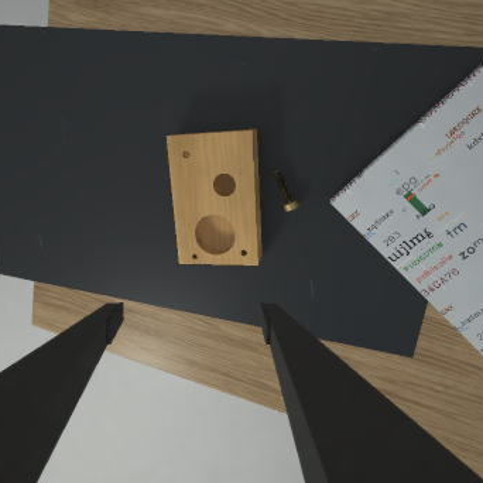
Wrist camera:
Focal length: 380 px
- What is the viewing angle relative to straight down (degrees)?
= 20
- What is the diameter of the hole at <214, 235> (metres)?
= 0.04
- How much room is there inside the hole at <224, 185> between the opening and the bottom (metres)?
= 0.02
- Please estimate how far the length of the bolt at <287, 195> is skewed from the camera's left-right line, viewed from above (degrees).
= 65
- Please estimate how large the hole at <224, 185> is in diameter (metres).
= 0.02
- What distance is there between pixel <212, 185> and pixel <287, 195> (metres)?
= 0.08
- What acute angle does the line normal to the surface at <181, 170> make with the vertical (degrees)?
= 0
